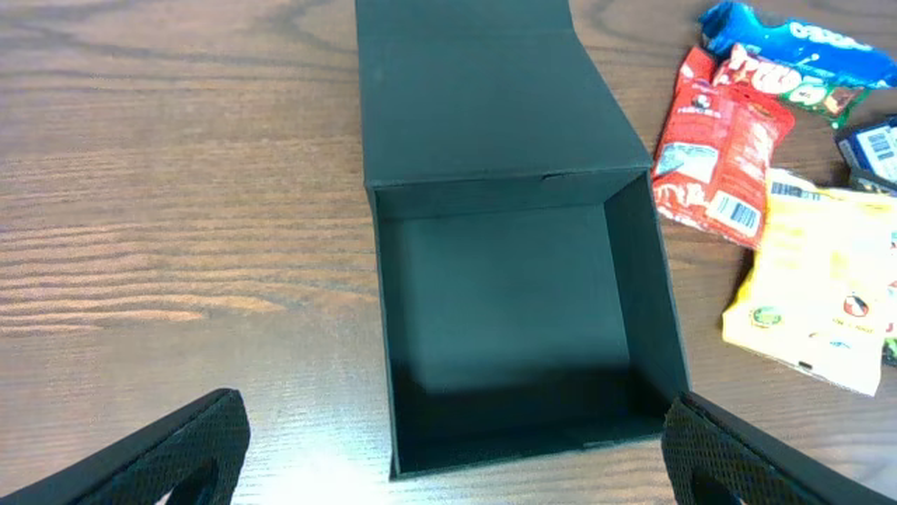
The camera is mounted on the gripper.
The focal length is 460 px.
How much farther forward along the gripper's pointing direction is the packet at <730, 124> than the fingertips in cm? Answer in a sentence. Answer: Measured along the approach axis, the fingertips are short of the packet at <730, 124> by 32.7 cm.
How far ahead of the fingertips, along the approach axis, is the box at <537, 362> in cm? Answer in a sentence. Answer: The axial distance from the jaws to the box at <537, 362> is 21.9 cm.
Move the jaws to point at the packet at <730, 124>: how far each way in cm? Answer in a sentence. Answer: Lining the jaws up with the packet at <730, 124> requires a translation of 24.0 cm to the right and 0.1 cm up.
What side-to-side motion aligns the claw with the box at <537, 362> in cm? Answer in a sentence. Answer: In the left-right direction, the box at <537, 362> is displaced from the claw by 6.9 cm to the right.
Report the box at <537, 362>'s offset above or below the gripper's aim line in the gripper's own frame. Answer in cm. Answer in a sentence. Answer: For the arm to point straight at the box at <537, 362>, its up/down shift in the tool frame is 16.8 cm down.
